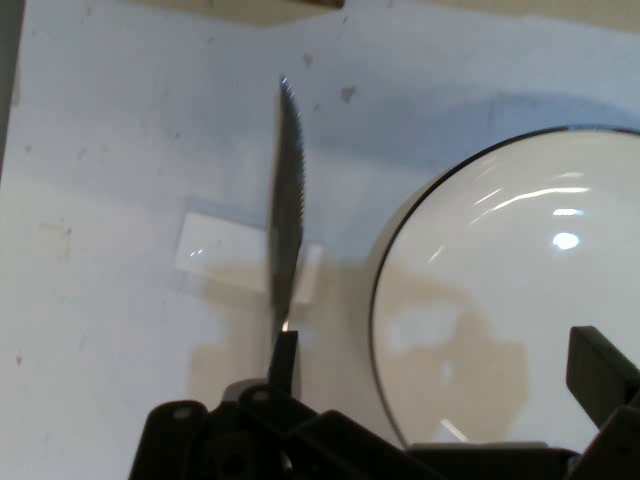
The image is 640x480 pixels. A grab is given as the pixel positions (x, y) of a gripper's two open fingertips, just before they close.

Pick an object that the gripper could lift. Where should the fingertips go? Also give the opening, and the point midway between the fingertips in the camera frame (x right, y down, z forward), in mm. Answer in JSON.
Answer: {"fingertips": [[184, 209], [328, 298]], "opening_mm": 90, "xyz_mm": [-34, 7, 313]}

